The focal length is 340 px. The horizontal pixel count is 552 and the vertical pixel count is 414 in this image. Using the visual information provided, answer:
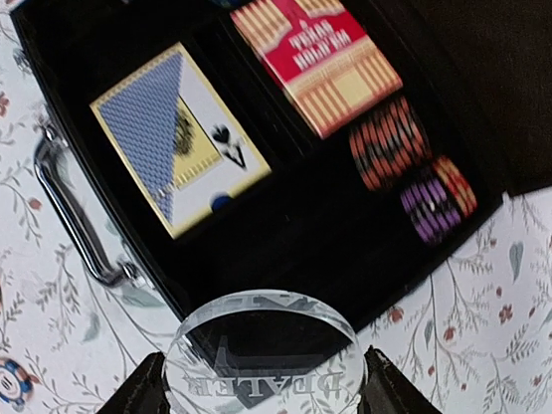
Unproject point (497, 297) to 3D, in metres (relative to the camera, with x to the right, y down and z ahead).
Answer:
(0.178, 0.073, 0.226)

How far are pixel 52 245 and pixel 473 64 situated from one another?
285 mm

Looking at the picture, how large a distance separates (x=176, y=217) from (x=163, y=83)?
7.5 cm

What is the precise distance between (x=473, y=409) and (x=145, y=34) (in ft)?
1.256

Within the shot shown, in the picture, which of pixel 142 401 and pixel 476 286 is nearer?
pixel 142 401

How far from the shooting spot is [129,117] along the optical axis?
6.70 inches

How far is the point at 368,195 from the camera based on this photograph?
187 millimetres

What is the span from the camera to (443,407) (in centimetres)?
22.2

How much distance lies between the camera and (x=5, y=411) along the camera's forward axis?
181 millimetres

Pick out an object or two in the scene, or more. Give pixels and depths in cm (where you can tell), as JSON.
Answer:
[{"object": "case", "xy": [339, 259], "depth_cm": 18.8}, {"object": "clear dealer disc", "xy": [262, 348]}]

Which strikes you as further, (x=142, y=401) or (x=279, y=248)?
(x=279, y=248)

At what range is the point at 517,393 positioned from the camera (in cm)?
23.3

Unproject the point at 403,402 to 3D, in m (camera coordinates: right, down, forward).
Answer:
(0.029, 0.044, 0.064)

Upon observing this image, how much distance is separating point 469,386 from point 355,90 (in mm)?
250

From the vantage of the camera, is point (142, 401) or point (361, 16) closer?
point (142, 401)

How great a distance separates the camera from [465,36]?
155mm

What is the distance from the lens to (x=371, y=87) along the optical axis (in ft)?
0.608

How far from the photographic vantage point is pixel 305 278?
0.187m
